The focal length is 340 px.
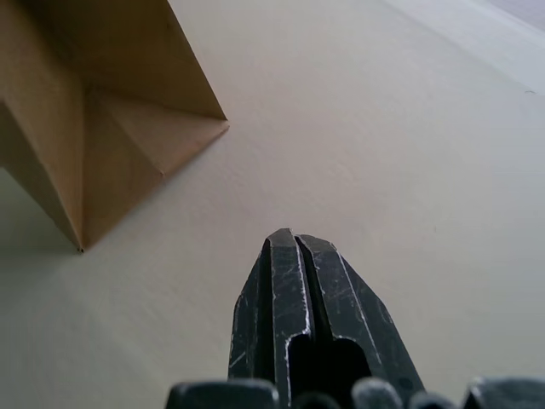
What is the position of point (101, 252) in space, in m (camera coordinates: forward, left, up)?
(0.149, 0.074, -0.022)

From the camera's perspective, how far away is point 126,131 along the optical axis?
0.527ft

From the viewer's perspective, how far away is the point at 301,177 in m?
0.17

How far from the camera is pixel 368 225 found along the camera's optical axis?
0.16m

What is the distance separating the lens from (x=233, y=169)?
0.550 feet

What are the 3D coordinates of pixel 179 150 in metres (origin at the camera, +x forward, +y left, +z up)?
(0.157, 0.041, 0.025)

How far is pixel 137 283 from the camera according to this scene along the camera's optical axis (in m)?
0.14

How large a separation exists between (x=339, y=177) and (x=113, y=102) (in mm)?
119

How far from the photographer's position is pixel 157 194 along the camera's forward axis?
162mm

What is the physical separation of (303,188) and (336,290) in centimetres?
10.0

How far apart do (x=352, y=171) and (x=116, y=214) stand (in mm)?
112

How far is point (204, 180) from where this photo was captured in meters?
0.17

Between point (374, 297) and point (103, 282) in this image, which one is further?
point (103, 282)

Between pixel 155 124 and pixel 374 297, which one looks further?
pixel 155 124

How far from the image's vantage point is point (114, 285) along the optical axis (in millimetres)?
141

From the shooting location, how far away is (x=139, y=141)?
15.9cm

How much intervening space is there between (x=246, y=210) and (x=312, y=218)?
0.102 feet

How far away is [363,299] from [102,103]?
0.16 meters

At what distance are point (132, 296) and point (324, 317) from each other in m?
0.10

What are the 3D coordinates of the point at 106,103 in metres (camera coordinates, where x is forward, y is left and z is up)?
(0.167, 0.081, 0.050)
